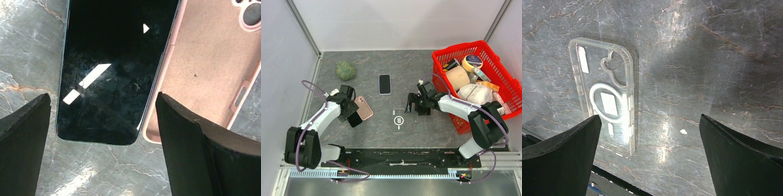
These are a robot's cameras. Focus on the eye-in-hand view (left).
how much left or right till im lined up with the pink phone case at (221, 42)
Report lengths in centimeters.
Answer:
Compared with the fingertips, the pink phone case at (221, 42) sits off to the side by 9.0 cm to the right.
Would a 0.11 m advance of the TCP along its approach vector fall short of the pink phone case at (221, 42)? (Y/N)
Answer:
N
